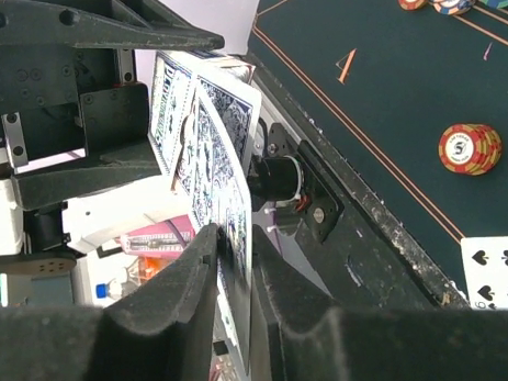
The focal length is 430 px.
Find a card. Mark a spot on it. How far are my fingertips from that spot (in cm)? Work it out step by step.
Where the fingertips would meet: pixel (230, 233), depth ≈ 14.9 cm
Card: pixel (172, 82), depth ≈ 22.7 cm
Ahead = object depth - fingertip depth = 22.7 - 14.9 = 7.8 cm
Right of the fingertips ≈ -3.1 cm
Down from the fingertips ≈ -6.9 cm
Straight-line distance = √(ahead² + right² + down²) = √(7.8² + (-3.1)² + (-6.9)²) = 10.9 cm
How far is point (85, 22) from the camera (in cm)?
22.1
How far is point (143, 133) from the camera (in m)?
0.292
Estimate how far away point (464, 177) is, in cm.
37.6
